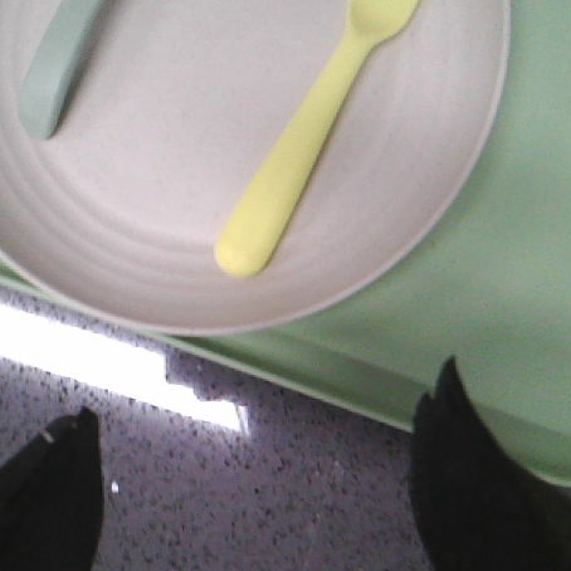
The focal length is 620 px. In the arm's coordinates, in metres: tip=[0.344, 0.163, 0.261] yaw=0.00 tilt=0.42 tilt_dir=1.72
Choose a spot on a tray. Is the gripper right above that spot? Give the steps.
Tray: at (525, 283)
Spot straight below the gripper: (273, 385)
Error right in the image: about 0.103 m
Error up in the image: about 0.039 m
Image right, in the arm's axes = (cos(yaw), sin(yaw)) = (cos(0.00), sin(0.00)) = (1.000, 0.000)
Image up, in the arm's axes = (-sin(yaw), cos(yaw)) = (0.000, 1.000)
Move = error right * image right + error up * image up = 0.103 * (1.000, 0.000) + 0.039 * (0.000, 1.000) = (0.103, 0.039) m
Goal = tip + move = (0.344, 0.163) + (0.103, 0.039) = (0.447, 0.202) m
Length of the move = sqrt(0.103^2 + 0.039^2) = 0.110 m
Lined up (within 0.02 m)? 0.110 >= 0.02, so no
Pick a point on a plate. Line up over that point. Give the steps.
Plate: at (106, 213)
Spot straight below the gripper: (273, 385)
Error right in the image: about -0.068 m
Error up in the image: about 0.073 m
Image right, in the arm's axes = (cos(yaw), sin(yaw)) = (cos(0.00), sin(0.00)) = (1.000, 0.000)
Image up, in the arm's axes = (-sin(yaw), cos(yaw)) = (0.000, 1.000)
Move = error right * image right + error up * image up = -0.068 * (1.000, 0.000) + 0.073 * (0.000, 1.000) = (-0.068, 0.073) m
Goal = tip + move = (0.344, 0.163) + (-0.068, 0.073) = (0.276, 0.236) m
Length of the move = sqrt((-0.068)^2 + 0.073^2) = 0.100 m
Lined up already (within 0.02 m)? 0.100 >= 0.02, so no
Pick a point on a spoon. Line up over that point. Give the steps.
Spoon: at (254, 229)
Spot straight below the gripper: (273, 385)
Error right in the image: about -0.006 m
Error up in the image: about 0.063 m
Image right, in the arm's axes = (cos(yaw), sin(yaw)) = (cos(0.00), sin(0.00)) = (1.000, 0.000)
Image up, in the arm's axes = (-sin(yaw), cos(yaw)) = (0.000, 1.000)
Move = error right * image right + error up * image up = -0.006 * (1.000, 0.000) + 0.063 * (0.000, 1.000) = (-0.006, 0.063) m
Goal = tip + move = (0.344, 0.163) + (-0.006, 0.063) = (0.338, 0.226) m
Length of the move = sqrt((-0.006)^2 + 0.063^2) = 0.063 m
Lined up already (within 0.02 m)? 0.063 >= 0.02, so no
